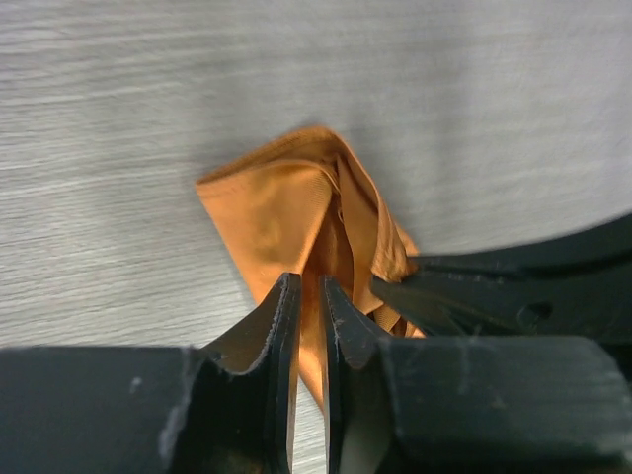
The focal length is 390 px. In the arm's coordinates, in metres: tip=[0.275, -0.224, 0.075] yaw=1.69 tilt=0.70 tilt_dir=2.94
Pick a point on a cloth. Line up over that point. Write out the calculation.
Cloth: pixel (297, 206)
Spot straight below the gripper: (284, 255)
Error right in the image ≈ 0.007 m
Error up in the image ≈ 0.024 m
Image right, in the arm's axes = (cos(yaw), sin(yaw)) = (cos(1.69), sin(1.69)) = (-0.119, 0.993)
Image up, in the arm's axes = (-sin(yaw), cos(yaw)) = (-0.993, -0.119)
Move = error right × image right + error up × image up = 0.007 × (-0.119, 0.993) + 0.024 × (-0.993, -0.119) = (-0.025, 0.004) m
New position = tip + move = (0.275, -0.224) + (-0.025, 0.004) = (0.250, -0.220) m
Length of the move = √((-0.025)² + 0.004²) = 0.025 m
Lined up before the move (within 0.02 m)? 0.025 ≥ 0.02, so no
